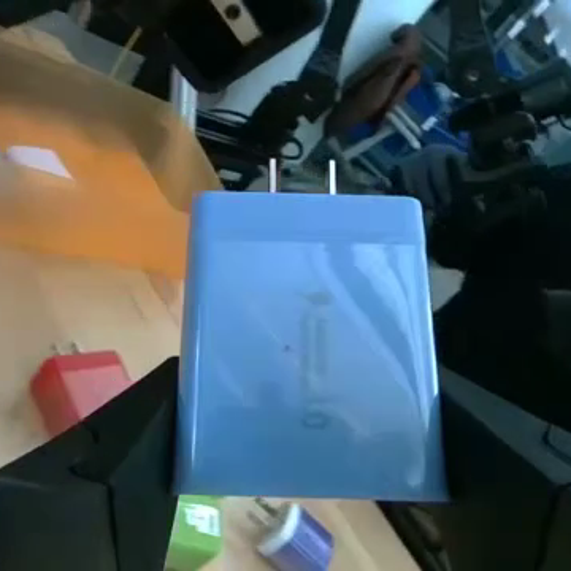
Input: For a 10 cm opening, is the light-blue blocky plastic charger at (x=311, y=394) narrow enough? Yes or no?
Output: Yes.
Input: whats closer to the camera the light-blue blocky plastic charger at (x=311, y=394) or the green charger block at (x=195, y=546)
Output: light-blue blocky plastic charger
